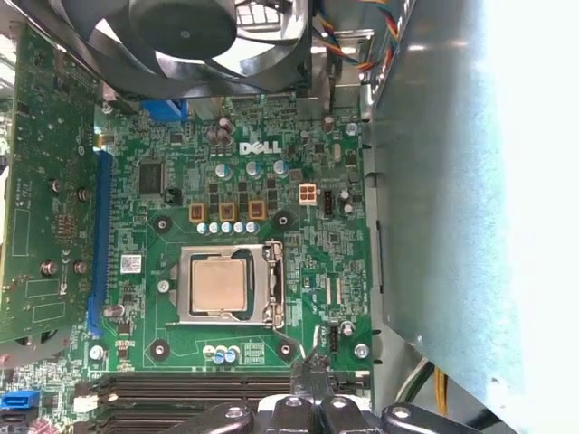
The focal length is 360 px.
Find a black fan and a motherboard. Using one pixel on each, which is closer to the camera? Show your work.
Black fan: pixel (164, 51), depth ~ 14.0 cm
Motherboard: pixel (222, 228), depth ~ 21.0 cm
Compare the depths: 14.0 < 21.0
Closer: black fan
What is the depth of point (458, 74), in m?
0.096
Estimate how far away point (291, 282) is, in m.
0.212
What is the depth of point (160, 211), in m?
0.223
